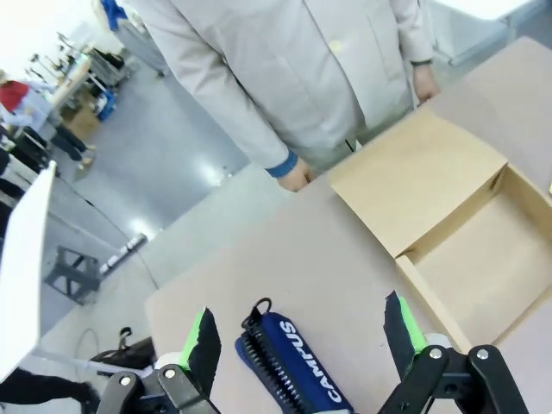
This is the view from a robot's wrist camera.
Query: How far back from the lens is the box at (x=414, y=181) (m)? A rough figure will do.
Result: approximately 0.45 metres
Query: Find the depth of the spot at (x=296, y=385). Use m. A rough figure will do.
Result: approximately 0.36 metres
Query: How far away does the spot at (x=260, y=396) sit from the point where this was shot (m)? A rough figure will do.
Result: approximately 0.46 metres
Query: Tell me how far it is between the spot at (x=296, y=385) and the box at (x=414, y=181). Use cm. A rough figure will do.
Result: approximately 34 centimetres
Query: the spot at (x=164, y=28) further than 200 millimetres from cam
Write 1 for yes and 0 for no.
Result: 1
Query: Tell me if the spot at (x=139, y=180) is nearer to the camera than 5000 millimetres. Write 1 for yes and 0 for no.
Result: 1
